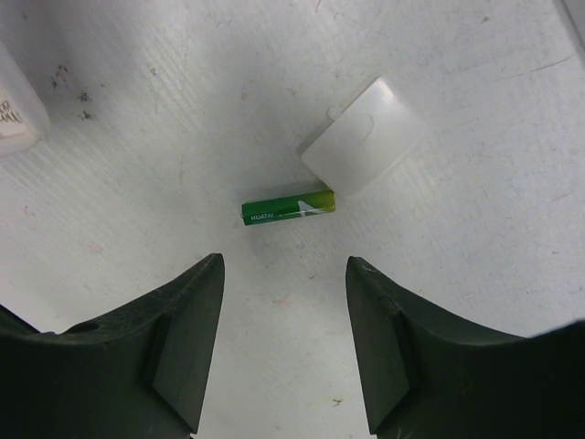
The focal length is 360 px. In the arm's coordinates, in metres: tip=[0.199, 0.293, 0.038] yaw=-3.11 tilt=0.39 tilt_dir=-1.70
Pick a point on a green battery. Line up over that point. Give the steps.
Green battery: pixel (317, 203)
Spot straight below the gripper: (280, 225)
Offset right in the picture ≈ 0.017 m
Offset up in the picture ≈ 0.016 m
Picture right, in the arm's axes = (cos(yaw), sin(yaw)) = (cos(-3.11), sin(-3.11)) = (-1.000, -0.032)
Picture up, in the arm's axes = (-sin(yaw), cos(yaw)) = (0.032, -1.000)
Move = offset right × picture right + offset up × picture up = 0.017 × (-1.000, -0.032) + 0.016 × (0.032, -1.000) = (-0.016, -0.017) m
Goal = tip + move = (0.199, 0.293) + (-0.016, -0.017) = (0.183, 0.276) m
Length of the move = √((-0.016)² + (-0.017)²) = 0.023 m
Already lined up (within 0.02 m)? 0.023 ≥ 0.02, so no
